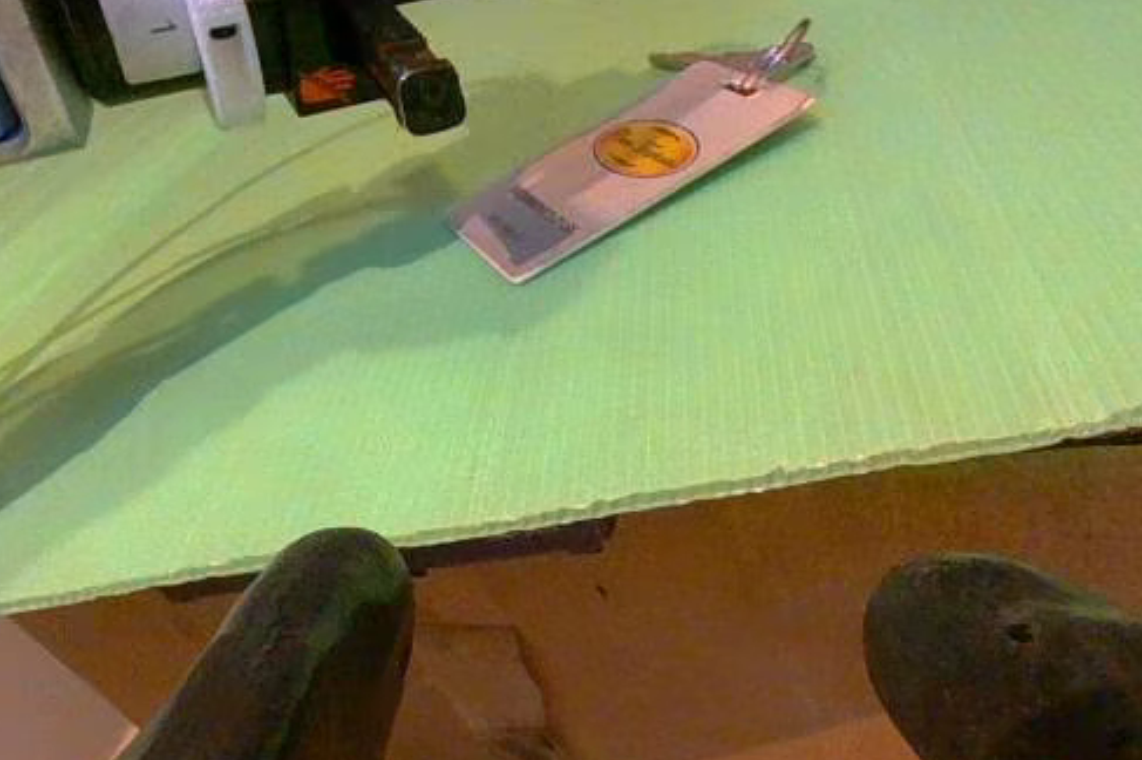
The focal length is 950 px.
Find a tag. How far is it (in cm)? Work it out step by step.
Position in the image: (629, 167)
Edge pixels: (480, 251), (743, 94)
Size in the image = sqrt((743 - 480)^2 + (251 - 94)^2) = 306 px
Physical size ≈ 8.0 cm
Distance = focal length * physical size / size in the image = 950 * 8.0 / 306 = 24.8 cm
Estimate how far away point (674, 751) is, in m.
0.33
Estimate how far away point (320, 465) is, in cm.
19.2
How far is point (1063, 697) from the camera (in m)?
0.07
